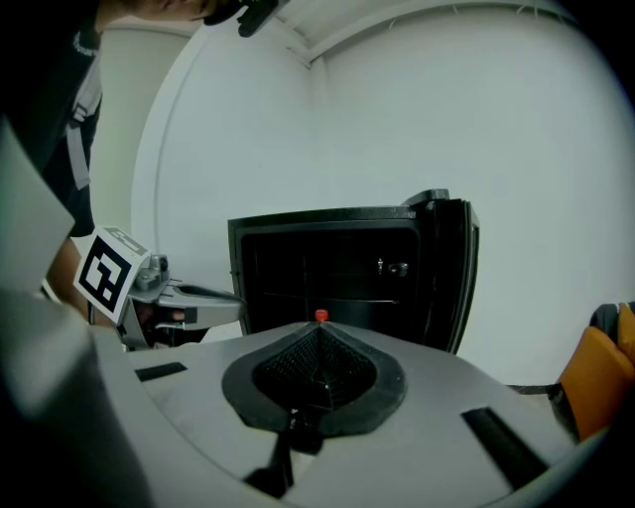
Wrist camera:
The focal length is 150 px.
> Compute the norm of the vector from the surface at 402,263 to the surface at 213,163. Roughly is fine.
781 millimeters
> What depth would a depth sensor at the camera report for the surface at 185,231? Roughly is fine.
468 millimeters
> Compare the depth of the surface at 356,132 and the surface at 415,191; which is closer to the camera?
The surface at 415,191
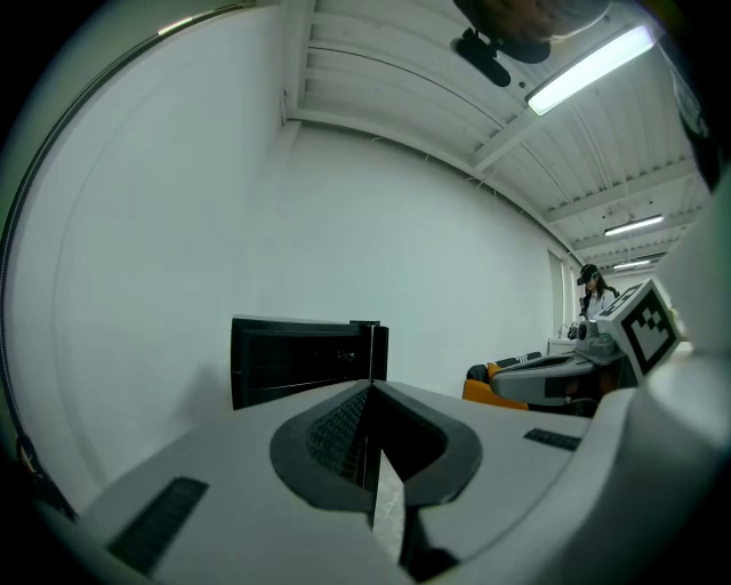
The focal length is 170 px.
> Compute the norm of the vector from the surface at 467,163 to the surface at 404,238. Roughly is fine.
1235 millimeters
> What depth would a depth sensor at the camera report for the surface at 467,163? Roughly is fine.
1425 millimeters
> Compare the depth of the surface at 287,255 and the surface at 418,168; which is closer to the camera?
The surface at 287,255
